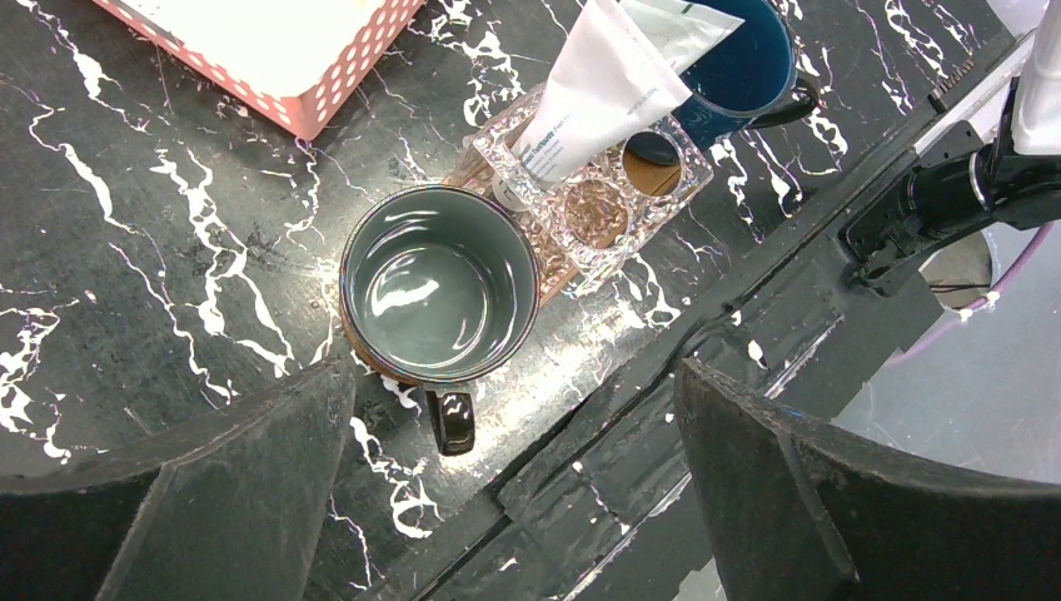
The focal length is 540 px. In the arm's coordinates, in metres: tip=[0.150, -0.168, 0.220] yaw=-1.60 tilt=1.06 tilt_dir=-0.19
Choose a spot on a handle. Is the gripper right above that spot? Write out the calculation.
Handle: pixel (447, 403)
Going straight down, the gripper lands at: (455, 378)
Error right in the picture ~ -0.002 m
Error up in the picture ~ -0.011 m
Picture right, in the arm's axes = (cos(yaw), sin(yaw)) = (cos(-1.60), sin(-1.60)) = (-0.029, -1.000)
Picture up, in the arm's axes = (-sin(yaw), cos(yaw)) = (1.000, -0.029)
Move = error right * picture right + error up * picture up = -0.002 * (-0.029, -1.000) + (-0.011) * (1.000, -0.029) = (-0.011, 0.002) m
Target = tip + move = (0.150, -0.168) + (-0.011, 0.002) = (0.139, -0.166) m
Distance to move = sqrt((-0.011)**2 + 0.002**2) = 0.011 m
Lined up (within 0.02 m)? 0.011 < 0.02, so yes
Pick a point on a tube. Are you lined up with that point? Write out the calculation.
Tube: pixel (617, 88)
Going straight down, the gripper lands at: (455, 378)
Error right in the picture ~ 0.047 m
Error up in the picture ~ 0.105 m
Picture right, in the arm's axes = (cos(yaw), sin(yaw)) = (cos(-1.60), sin(-1.60)) = (-0.029, -1.000)
Picture up, in the arm's axes = (-sin(yaw), cos(yaw)) = (1.000, -0.029)
Move = error right * picture right + error up * picture up = 0.047 * (-0.029, -1.000) + 0.105 * (1.000, -0.029) = (0.104, -0.050) m
Target = tip + move = (0.150, -0.168) + (0.104, -0.050) = (0.254, -0.218) m
Distance to move = sqrt(0.104**2 + (-0.050)**2) = 0.115 m
Lined up (within 0.02 m)? 0.115 >= 0.02, so no
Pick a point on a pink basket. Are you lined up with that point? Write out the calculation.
Pink basket: pixel (303, 112)
Going straight down, the gripper lands at: (455, 378)
Error right in the picture ~ -0.076 m
Error up in the picture ~ 0.143 m
Picture right, in the arm's axes = (cos(yaw), sin(yaw)) = (cos(-1.60), sin(-1.60)) = (-0.029, -1.000)
Picture up, in the arm's axes = (-sin(yaw), cos(yaw)) = (1.000, -0.029)
Move = error right * picture right + error up * picture up = -0.076 * (-0.029, -1.000) + 0.143 * (1.000, -0.029) = (0.145, 0.072) m
Target = tip + move = (0.150, -0.168) + (0.145, 0.072) = (0.295, -0.096) m
Distance to move = sqrt(0.145**2 + 0.072**2) = 0.162 m
Lined up (within 0.02 m)? 0.162 >= 0.02, so no
